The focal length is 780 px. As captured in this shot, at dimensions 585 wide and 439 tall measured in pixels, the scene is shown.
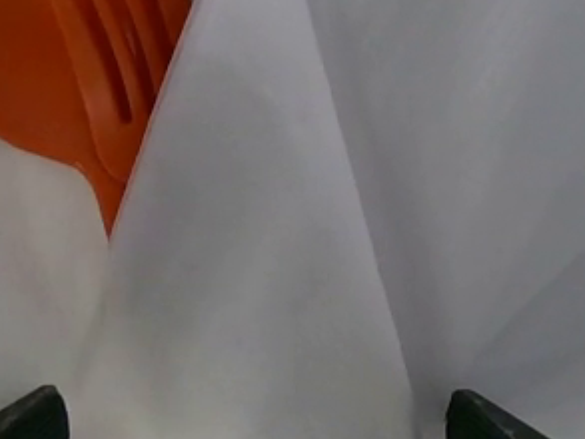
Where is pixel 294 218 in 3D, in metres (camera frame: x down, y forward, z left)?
(0.000, 0.136, 0.000)

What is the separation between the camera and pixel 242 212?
5.40 inches

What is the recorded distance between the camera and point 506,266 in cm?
13.5

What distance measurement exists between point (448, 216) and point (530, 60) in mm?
28

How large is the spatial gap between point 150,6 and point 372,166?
0.146ft

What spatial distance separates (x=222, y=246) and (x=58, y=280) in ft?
0.12

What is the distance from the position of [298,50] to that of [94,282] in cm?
6.0

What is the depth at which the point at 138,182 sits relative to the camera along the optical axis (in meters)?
0.14

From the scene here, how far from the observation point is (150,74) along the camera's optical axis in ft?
0.43

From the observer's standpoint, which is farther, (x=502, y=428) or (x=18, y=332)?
(x=18, y=332)

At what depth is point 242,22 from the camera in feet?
0.42

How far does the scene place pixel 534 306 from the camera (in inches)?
5.37

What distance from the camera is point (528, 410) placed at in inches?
5.65

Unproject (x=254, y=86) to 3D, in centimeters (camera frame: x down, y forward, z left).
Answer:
(-2.1, 13.1, 0.6)

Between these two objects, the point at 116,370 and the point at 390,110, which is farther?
the point at 116,370

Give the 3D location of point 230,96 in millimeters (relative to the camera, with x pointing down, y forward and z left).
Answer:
(-20, 132, 10)

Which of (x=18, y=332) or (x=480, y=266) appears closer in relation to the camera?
(x=480, y=266)

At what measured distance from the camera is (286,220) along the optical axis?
0.14 meters

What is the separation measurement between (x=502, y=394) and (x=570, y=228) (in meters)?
0.03

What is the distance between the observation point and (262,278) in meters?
0.14
